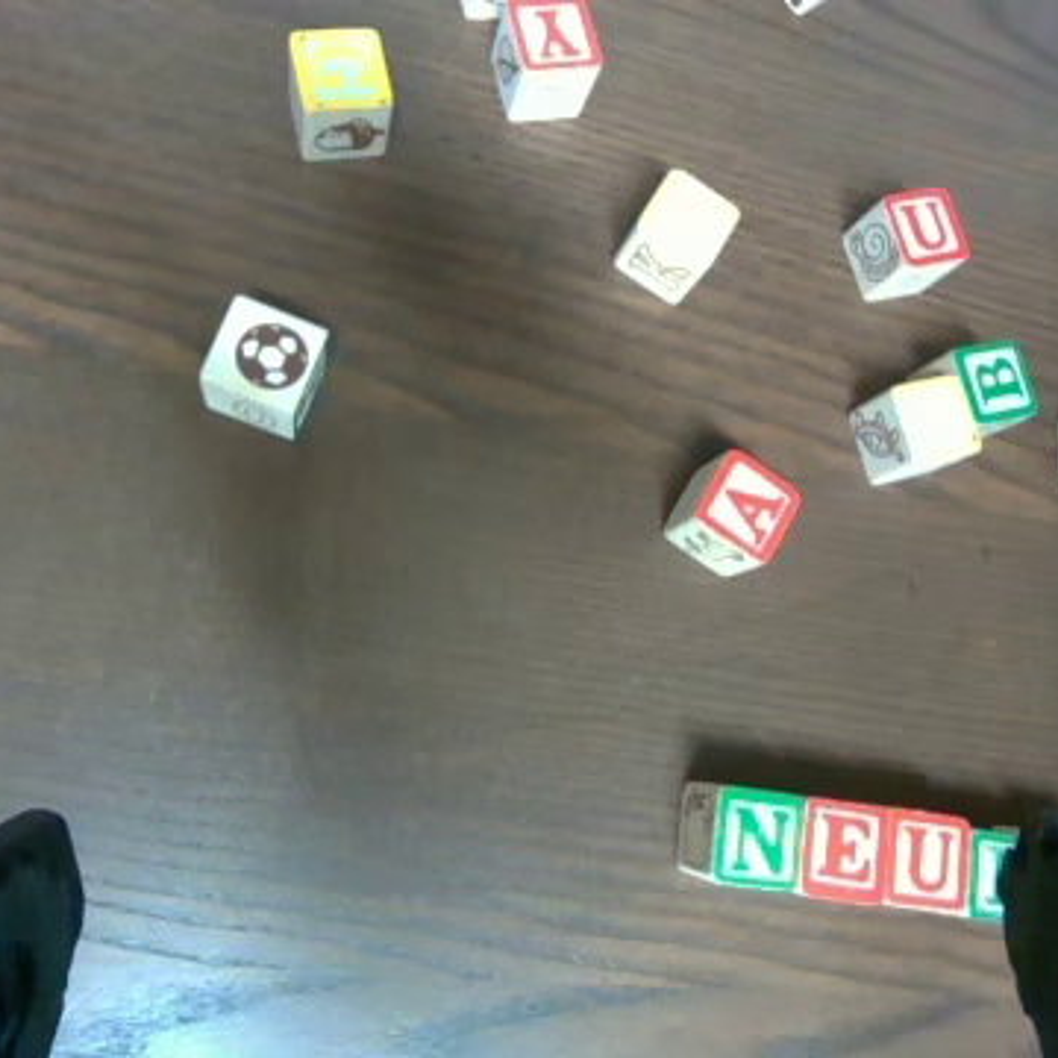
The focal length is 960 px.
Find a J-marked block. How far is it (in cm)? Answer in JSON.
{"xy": [263, 371], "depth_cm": 28.8}
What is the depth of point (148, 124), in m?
0.328
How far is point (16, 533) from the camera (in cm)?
29.2
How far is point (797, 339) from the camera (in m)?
0.372
